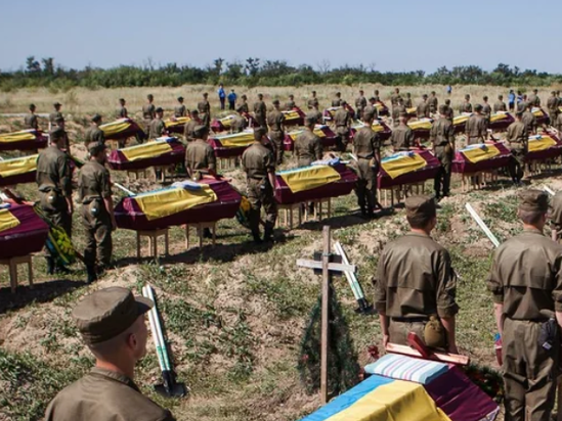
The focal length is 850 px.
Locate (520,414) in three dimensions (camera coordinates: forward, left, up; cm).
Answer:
(652, -189, -162)

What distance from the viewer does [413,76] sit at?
69873 millimetres

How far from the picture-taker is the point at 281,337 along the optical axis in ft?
36.6

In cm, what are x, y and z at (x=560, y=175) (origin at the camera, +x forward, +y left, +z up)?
(2376, -799, 104)

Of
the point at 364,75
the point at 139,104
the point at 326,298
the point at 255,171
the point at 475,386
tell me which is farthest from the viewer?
the point at 364,75

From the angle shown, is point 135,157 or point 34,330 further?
point 135,157

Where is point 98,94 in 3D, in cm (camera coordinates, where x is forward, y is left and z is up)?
(5019, 997, 640)

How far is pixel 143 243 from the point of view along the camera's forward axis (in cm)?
1611

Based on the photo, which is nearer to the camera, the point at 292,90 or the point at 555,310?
the point at 555,310

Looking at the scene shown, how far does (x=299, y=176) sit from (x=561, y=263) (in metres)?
9.63

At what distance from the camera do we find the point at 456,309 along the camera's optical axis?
6.28 meters

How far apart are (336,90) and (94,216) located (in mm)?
45162

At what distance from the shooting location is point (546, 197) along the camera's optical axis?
6477mm

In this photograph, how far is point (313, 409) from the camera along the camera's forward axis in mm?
8895

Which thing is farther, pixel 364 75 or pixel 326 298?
pixel 364 75

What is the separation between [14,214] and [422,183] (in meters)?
9.98

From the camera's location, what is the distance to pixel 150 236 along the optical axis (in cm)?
1419

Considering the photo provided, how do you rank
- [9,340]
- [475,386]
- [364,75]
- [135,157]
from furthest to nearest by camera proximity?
[364,75], [135,157], [9,340], [475,386]

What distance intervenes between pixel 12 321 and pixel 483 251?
319 inches

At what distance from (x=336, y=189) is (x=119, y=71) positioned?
151ft

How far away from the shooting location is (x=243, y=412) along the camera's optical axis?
29.3 ft

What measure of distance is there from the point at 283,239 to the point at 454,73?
59.9m

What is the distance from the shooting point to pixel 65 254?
528 inches
